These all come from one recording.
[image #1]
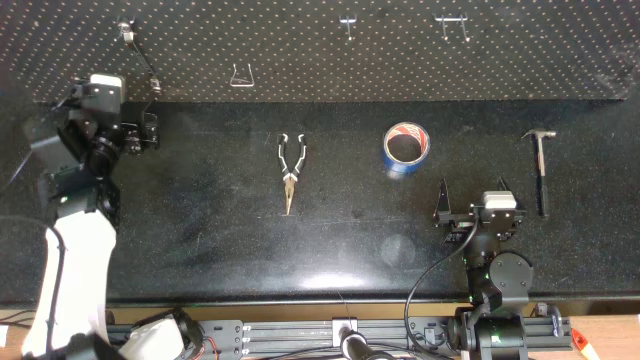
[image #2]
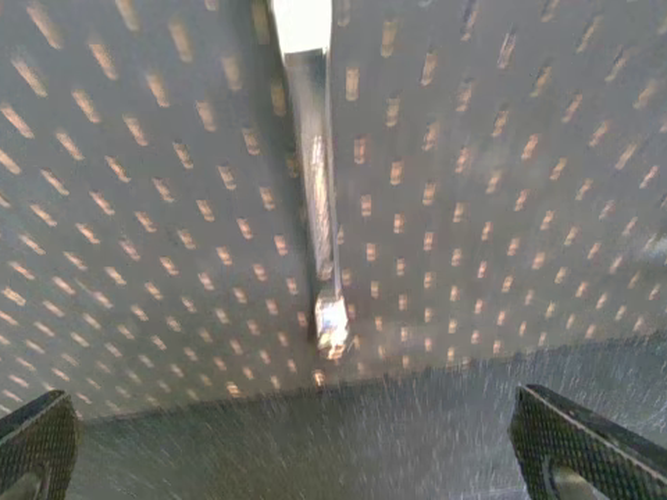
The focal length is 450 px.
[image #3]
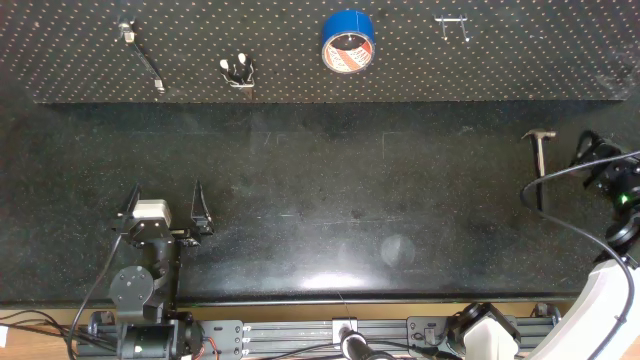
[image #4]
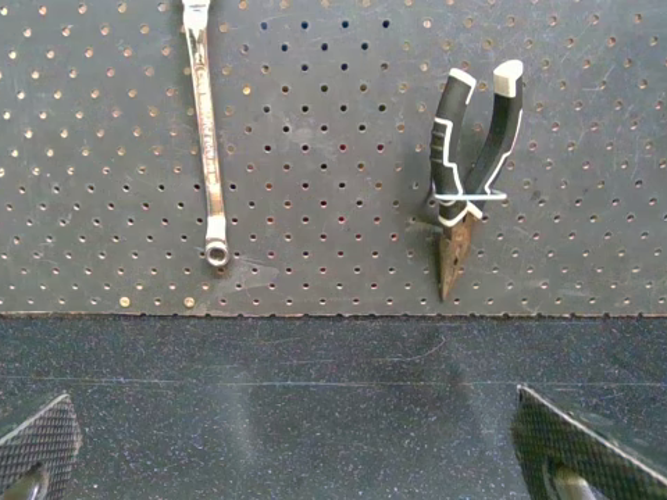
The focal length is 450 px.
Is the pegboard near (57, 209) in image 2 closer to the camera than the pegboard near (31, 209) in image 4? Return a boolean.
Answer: True
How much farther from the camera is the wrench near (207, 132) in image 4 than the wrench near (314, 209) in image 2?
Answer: 110 mm.
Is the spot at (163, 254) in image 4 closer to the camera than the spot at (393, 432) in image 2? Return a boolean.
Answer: False
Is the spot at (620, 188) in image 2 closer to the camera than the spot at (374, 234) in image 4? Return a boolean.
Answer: True
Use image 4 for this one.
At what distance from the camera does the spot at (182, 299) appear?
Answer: 349 mm.
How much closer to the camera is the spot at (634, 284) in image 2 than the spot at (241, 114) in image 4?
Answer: 55 mm.
